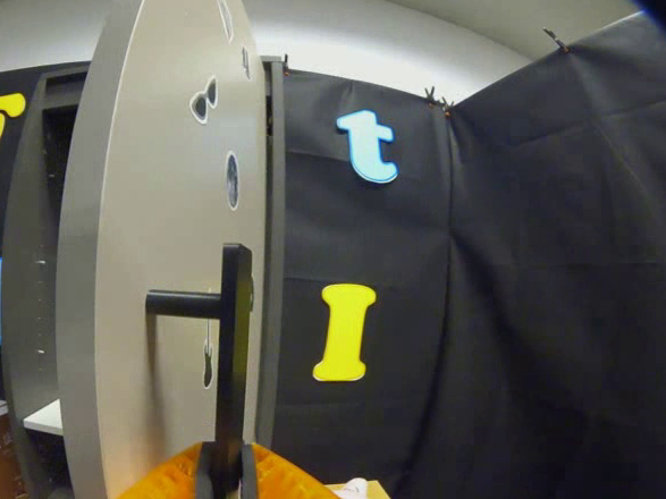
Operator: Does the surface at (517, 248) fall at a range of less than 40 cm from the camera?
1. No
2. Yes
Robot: 1.
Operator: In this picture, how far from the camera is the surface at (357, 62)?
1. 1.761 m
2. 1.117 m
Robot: 2.
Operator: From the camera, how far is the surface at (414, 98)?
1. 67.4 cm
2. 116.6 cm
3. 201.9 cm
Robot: 2.
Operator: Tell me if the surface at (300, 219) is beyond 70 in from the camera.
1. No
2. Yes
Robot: 1.
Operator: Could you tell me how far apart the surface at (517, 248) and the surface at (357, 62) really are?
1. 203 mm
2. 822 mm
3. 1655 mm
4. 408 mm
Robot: 2.
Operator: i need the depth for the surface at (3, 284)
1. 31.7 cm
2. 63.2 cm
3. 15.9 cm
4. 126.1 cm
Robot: 1.
